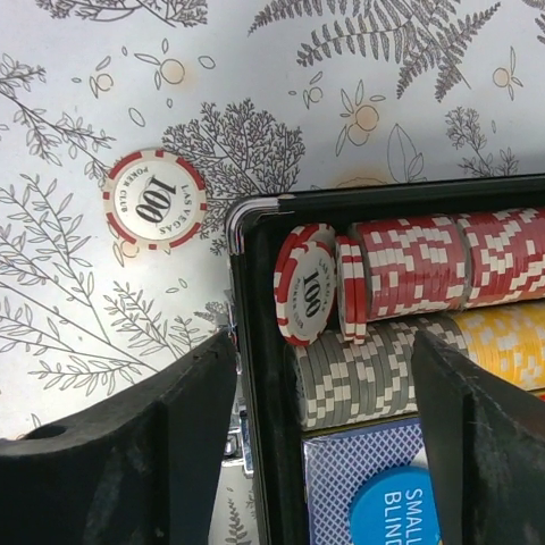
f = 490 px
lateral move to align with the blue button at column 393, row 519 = 3.2 cm to the right
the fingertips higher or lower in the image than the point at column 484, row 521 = higher
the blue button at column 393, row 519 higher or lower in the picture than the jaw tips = lower
